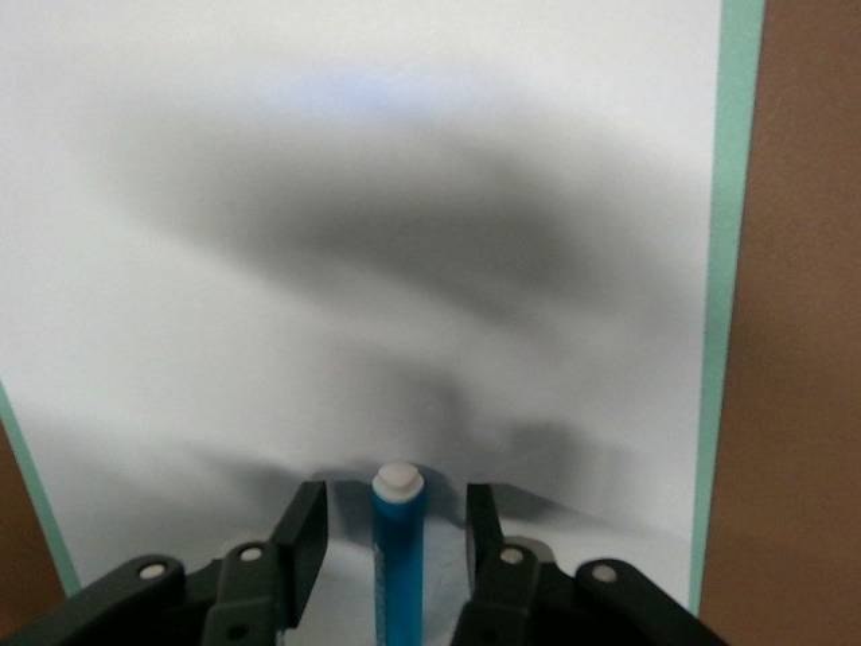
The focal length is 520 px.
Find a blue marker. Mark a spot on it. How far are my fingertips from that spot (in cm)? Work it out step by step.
Where the fingertips would meet: pixel (399, 515), depth ≈ 16.4 cm
Blue marker: pixel (398, 483), depth ≈ 15.3 cm
Forward = object depth - fingertip depth = 15.3 - 16.4 = -1.1 cm
Right of the fingertips ≈ 0.1 cm
Down from the fingertips ≈ -1.3 cm
Straight-line distance = √(forward² + right² + down²) = √((-1.1)² + 0.1² + (-1.3)²) = 1.7 cm
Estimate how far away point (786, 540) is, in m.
0.165
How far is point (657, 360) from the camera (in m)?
0.147
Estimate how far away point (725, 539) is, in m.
0.166
